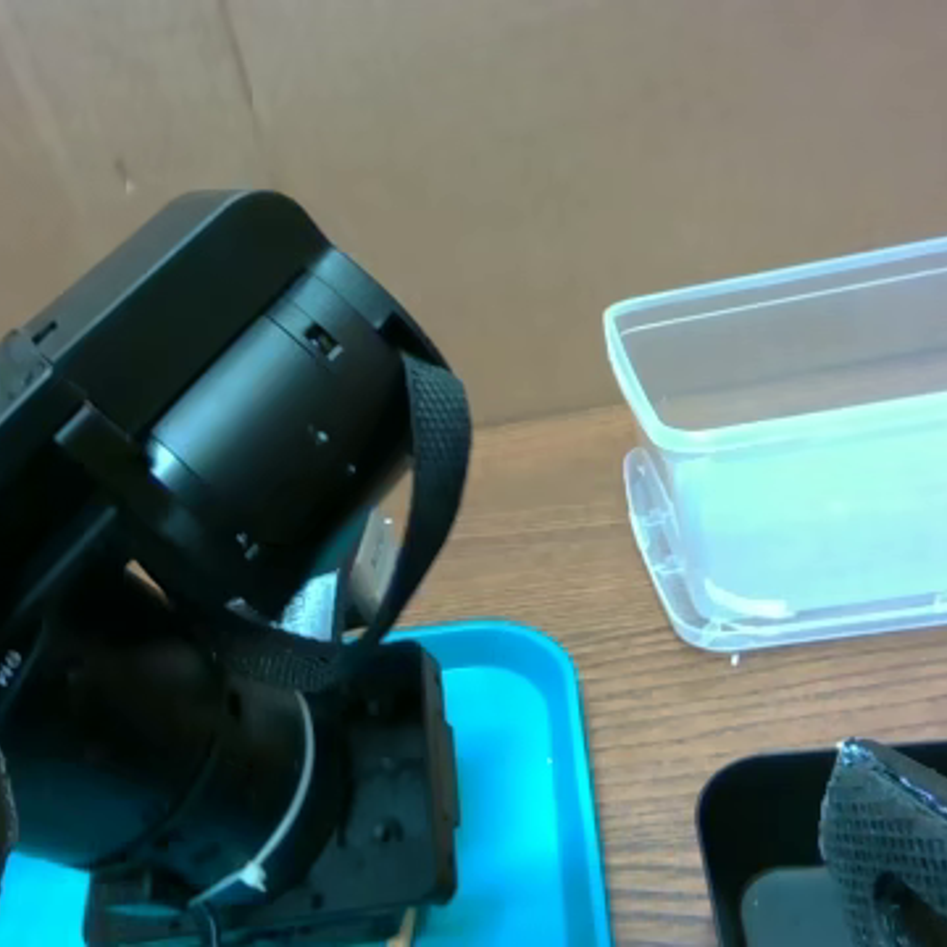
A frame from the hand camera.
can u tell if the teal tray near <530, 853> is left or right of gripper right
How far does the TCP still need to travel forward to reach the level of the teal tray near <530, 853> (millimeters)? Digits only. 143
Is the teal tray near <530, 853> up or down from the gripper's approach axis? down
